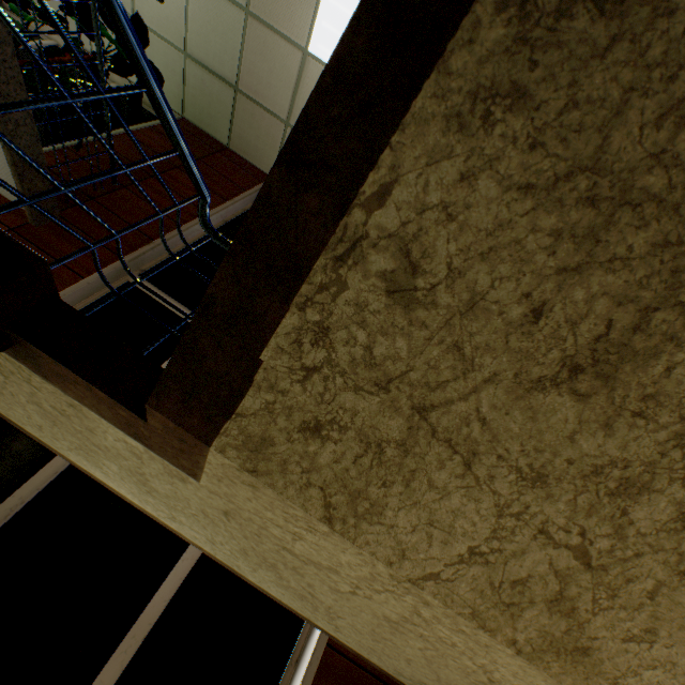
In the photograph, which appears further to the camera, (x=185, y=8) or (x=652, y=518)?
(x=185, y=8)

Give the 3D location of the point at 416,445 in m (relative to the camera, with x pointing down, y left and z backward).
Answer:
(0.31, -0.22, -1.02)

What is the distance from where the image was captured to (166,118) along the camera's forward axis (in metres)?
1.38

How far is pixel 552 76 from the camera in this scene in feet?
2.54

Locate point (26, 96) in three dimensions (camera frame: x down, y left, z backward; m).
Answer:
(-2.24, 2.88, -3.12)

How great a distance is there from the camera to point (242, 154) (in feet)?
20.7

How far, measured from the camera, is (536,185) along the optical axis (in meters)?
0.83

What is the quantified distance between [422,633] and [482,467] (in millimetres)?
1011

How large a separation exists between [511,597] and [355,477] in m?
0.63

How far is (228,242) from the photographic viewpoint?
2107 mm

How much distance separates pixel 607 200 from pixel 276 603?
3636mm

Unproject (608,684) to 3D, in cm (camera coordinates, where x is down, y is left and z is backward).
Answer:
(111, -86, -111)

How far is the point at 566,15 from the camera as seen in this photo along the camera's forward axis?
2.45 feet

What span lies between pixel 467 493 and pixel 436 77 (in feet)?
3.66

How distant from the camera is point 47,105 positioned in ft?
3.29

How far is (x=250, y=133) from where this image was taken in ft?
19.6

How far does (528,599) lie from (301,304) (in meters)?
1.16

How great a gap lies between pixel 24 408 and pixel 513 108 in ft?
9.46

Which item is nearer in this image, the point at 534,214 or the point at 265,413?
the point at 534,214

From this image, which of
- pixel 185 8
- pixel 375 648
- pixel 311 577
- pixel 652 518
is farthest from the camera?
pixel 185 8

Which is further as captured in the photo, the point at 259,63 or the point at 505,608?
the point at 259,63

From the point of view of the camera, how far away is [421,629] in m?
1.45

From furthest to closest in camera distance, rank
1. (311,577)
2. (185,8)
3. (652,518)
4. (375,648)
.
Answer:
(185,8) > (375,648) > (311,577) > (652,518)
